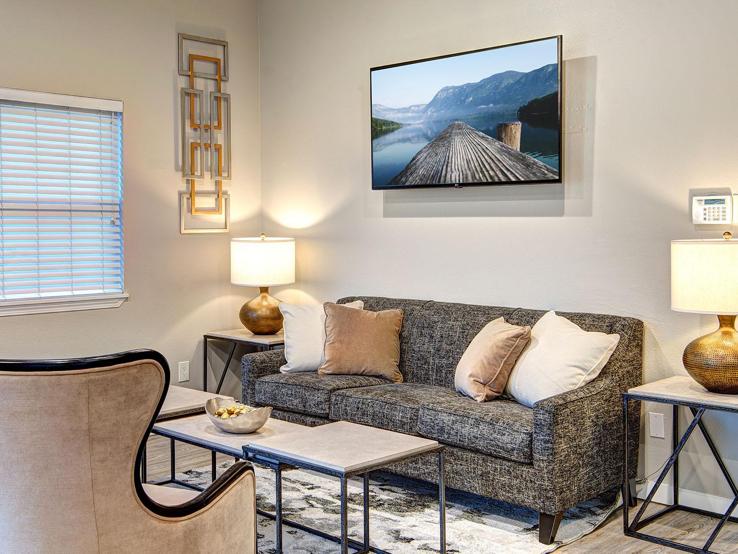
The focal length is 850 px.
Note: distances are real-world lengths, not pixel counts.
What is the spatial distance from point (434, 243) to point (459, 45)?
1.07 meters

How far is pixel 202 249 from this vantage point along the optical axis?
542cm

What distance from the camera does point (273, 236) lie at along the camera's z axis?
5709mm

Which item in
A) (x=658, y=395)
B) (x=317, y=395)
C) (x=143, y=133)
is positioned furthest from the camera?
(x=143, y=133)

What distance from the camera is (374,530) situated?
3418 mm

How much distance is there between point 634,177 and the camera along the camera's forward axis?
3989mm

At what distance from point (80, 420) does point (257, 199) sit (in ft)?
13.2

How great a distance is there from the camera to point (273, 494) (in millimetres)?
3819

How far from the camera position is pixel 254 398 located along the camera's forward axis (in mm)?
4582

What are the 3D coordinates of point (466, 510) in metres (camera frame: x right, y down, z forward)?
(0.42, 1.00, 3.71)

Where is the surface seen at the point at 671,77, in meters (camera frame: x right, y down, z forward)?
(1.32, -0.88, 3.86)

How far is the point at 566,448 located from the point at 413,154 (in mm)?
2038

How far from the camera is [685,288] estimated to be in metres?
3.41

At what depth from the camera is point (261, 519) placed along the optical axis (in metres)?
3.50

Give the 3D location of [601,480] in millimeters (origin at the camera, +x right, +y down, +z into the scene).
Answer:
(955, 836, 3590)

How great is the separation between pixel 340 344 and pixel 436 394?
2.17 ft

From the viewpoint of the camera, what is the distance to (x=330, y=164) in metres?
5.32

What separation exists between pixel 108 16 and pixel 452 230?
7.67 feet

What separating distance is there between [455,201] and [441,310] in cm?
61

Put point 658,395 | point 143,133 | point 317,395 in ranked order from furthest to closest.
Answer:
point 143,133
point 317,395
point 658,395

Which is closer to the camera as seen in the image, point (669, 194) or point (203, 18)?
point (669, 194)

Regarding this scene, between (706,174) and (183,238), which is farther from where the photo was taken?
(183,238)

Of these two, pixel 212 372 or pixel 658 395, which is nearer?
pixel 658 395
